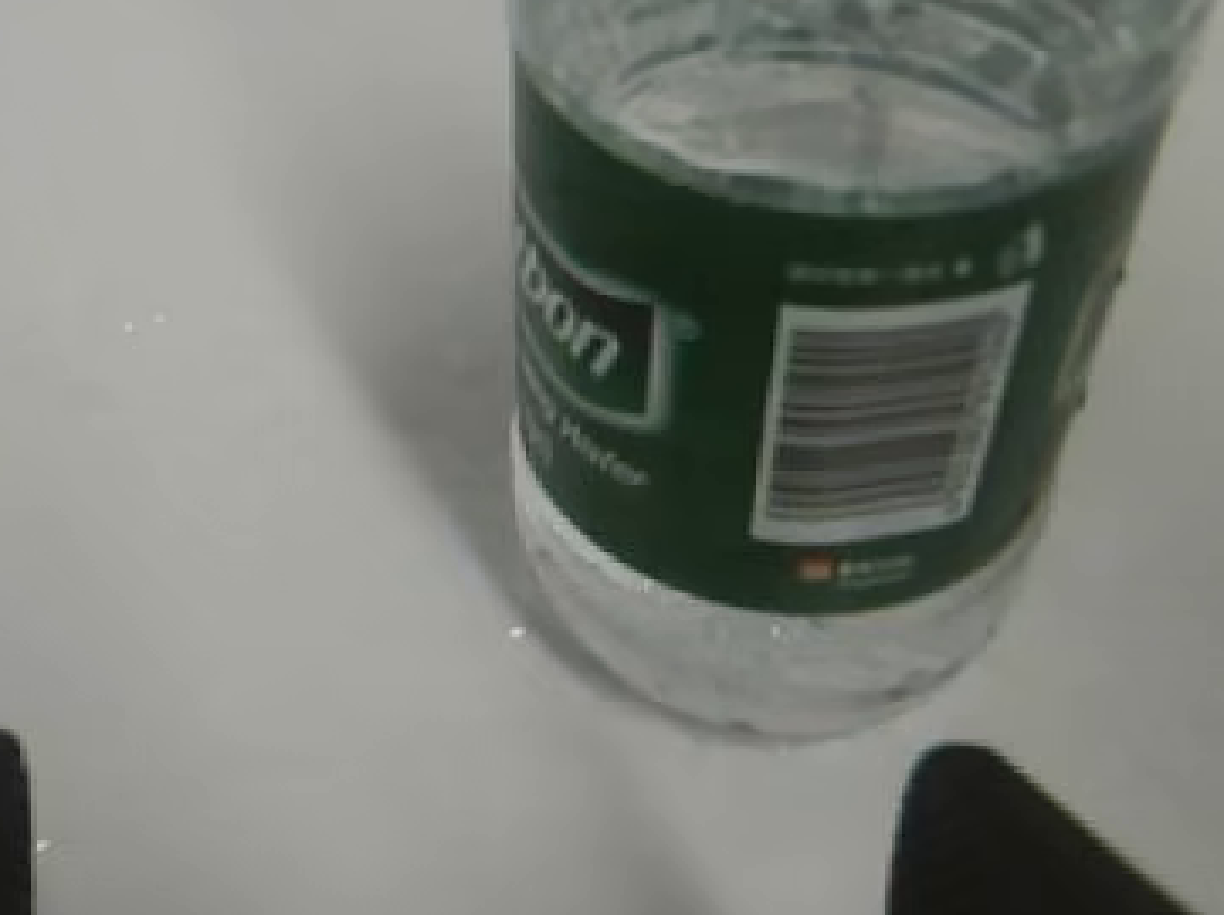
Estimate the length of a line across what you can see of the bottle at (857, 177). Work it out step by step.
Physical size ≈ 5.1 cm
Edge pixels: (517, 177), (1147, 177)
Apparent size = 1147 - 517 = 630 px
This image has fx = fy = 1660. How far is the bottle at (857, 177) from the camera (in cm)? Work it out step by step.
Distance = focal length · physical size / apparent size = 1660 · 5.1 / 630 = 13.4 cm
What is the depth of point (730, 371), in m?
0.137
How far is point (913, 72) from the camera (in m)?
0.119
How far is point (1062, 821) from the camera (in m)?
0.105
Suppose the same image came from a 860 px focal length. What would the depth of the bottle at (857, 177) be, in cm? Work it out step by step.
Distance = focal length · physical size / apparent size = 860 · 5.1 / 630 = 7.0 cm
